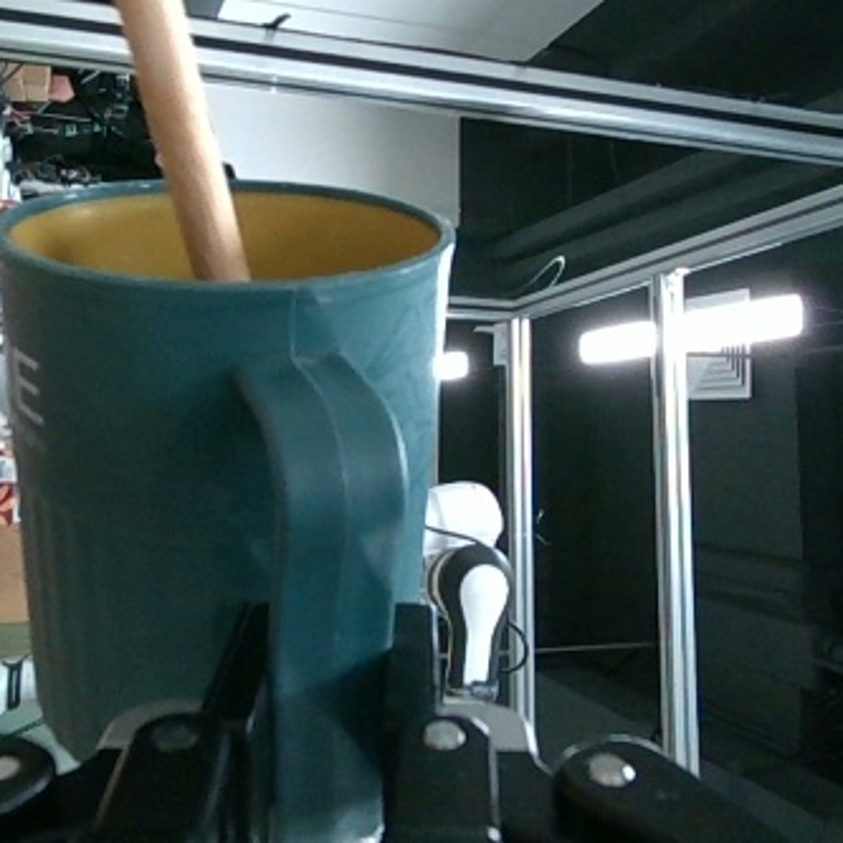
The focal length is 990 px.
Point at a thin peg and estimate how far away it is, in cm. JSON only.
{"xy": [158, 49], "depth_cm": 14.8}
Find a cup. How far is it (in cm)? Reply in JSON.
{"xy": [122, 507], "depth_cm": 14.2}
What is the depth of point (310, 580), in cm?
12.4
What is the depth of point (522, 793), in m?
0.113
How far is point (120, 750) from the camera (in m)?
0.120
